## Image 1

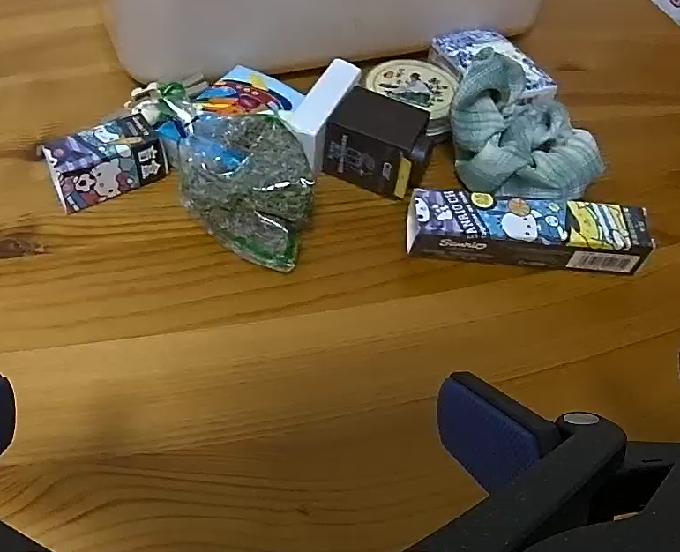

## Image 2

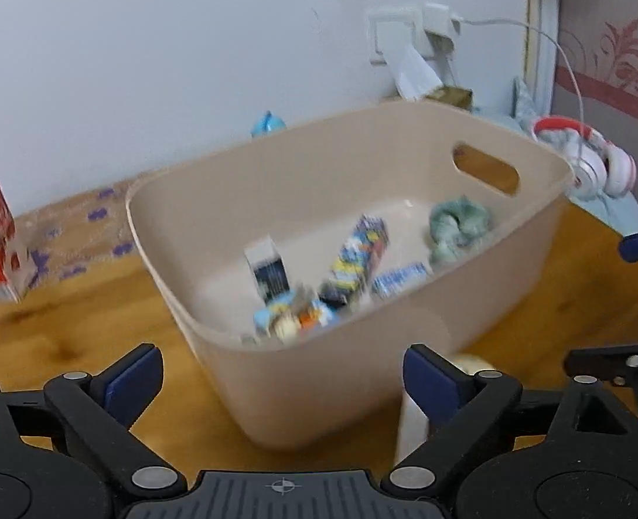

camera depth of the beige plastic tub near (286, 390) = 198 mm
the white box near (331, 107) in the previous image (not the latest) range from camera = 291 mm
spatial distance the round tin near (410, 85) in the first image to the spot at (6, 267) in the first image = 214 mm
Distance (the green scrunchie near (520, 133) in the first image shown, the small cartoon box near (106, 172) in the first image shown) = 198 mm
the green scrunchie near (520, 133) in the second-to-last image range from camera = 313 mm
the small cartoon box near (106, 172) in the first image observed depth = 272 mm
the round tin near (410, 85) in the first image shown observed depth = 325 mm
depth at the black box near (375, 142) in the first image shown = 282 mm
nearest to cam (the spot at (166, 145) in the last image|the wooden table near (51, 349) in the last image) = the wooden table near (51, 349) in the last image
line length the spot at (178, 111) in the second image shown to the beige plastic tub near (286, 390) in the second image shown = 483 mm
